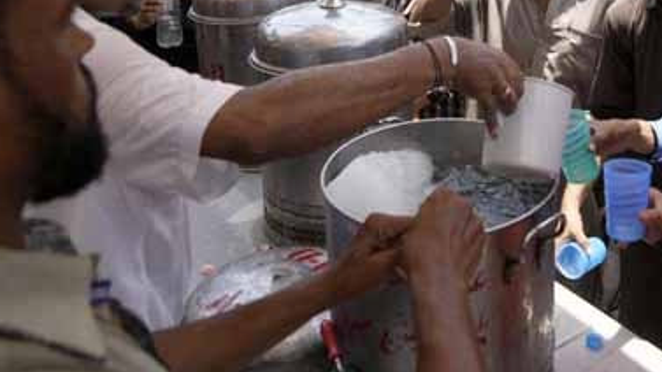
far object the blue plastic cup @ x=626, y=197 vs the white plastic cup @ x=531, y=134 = blue plastic cup
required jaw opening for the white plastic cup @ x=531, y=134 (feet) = 0.3
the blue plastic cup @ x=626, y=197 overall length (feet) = 0.5
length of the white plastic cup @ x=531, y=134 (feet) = 0.5
